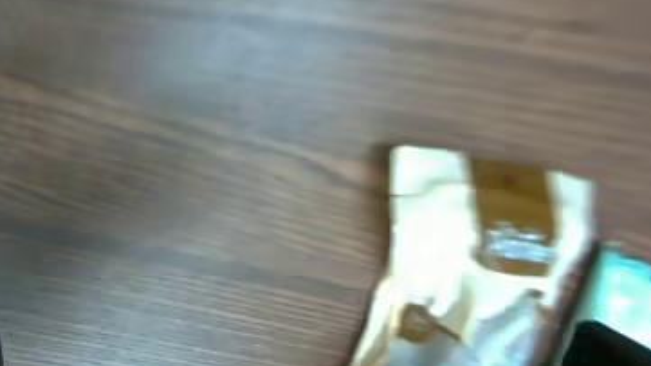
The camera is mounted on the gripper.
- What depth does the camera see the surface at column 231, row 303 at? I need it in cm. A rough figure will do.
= 33
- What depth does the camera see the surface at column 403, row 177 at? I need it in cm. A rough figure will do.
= 32
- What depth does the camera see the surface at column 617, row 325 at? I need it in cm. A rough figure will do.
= 39
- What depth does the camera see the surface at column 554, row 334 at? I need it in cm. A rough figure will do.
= 41
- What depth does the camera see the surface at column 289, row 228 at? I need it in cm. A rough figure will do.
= 34
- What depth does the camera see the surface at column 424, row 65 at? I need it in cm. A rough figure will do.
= 34
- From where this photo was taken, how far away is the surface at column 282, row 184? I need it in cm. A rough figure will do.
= 33
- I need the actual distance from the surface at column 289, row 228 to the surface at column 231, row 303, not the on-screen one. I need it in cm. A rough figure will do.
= 5
